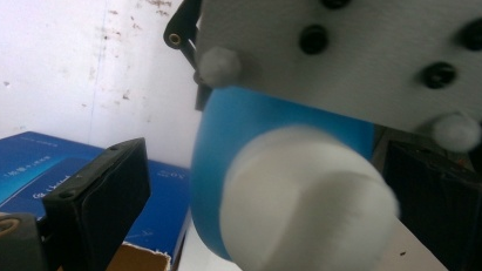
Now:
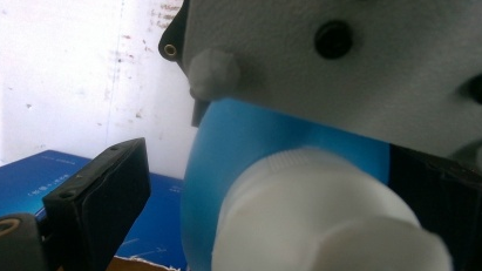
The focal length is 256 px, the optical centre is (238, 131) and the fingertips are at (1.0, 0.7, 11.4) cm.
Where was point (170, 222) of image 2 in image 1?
[158, 206]
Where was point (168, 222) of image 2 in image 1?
[155, 206]
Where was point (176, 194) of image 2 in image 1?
[164, 178]
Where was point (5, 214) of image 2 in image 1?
out of view
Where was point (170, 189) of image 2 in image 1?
[158, 174]
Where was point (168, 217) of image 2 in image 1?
[155, 201]
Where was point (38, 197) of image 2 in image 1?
[15, 179]
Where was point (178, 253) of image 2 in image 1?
[166, 237]
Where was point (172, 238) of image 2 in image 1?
[160, 222]
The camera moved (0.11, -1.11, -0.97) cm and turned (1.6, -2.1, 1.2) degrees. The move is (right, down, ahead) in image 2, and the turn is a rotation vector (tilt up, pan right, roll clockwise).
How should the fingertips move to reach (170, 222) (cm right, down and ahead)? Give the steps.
Match in image 1: (158, 206)
Lens distortion: small
With the camera's turn undone = (158, 206) rotated by (-1.6, 2.1, -1.2) degrees = (169, 215)
Parallax in y = 215 − 222 = -7 px, too small to triangulate
Depth ≈ 27.5 cm
Right of the camera = (x − centre x) × depth / focal length = (170 − 238) × 27.5 / 256 = -7.3 cm
Down from the camera = (y − centre y) × depth / focal length = (222 − 131) × 27.5 / 256 = 9.8 cm
From the fingertips = (right, down, depth) − fingertips = (-7.3, 9.8, 27.5) − (1.0, 0.7, 11.4) = (-8.3, 9.1, 16.1) cm
Is that point where the fingertips would close? no
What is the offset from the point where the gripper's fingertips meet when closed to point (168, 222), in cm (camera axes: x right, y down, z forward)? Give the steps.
Match in image 1: (155, 206)
Lens distortion: small
With the camera's turn undone = (155, 206) rotated by (-1.6, 2.1, -1.2) degrees = (166, 215)
Parallax in y = 215 − 222 = -7 px, too small to triangulate
Depth ≈ 27.5 cm
Right of the camera = (x − centre x) × depth / focal length = (168 − 238) × 27.5 / 256 = -7.5 cm
Down from the camera = (y − centre y) × depth / focal length = (222 − 131) × 27.5 / 256 = 9.8 cm
From the fingertips = (right, down, depth) − fingertips = (-7.5, 9.8, 27.5) − (1.0, 0.7, 11.4) = (-8.5, 9.1, 16.1) cm
Is that point where the fingertips would close? no
